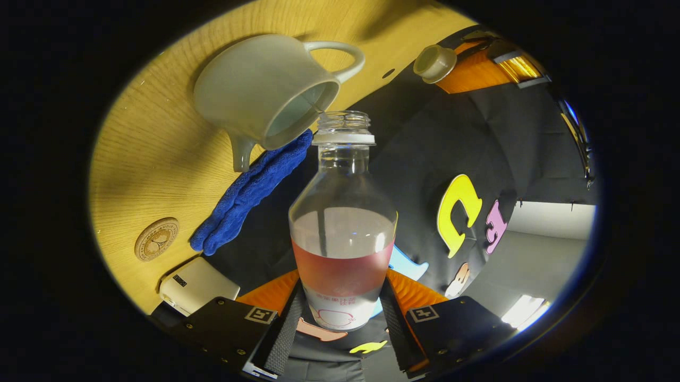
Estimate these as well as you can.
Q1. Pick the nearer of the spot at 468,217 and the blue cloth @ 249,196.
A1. the blue cloth @ 249,196

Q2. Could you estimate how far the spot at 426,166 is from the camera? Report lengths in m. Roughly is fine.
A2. approx. 0.51 m

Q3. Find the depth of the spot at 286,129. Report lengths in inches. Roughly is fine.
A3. approx. 4 in

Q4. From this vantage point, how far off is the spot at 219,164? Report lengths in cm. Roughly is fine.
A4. approx. 19 cm

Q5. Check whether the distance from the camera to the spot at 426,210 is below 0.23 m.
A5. no

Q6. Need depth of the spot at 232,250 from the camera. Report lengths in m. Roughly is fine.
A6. approx. 0.40 m

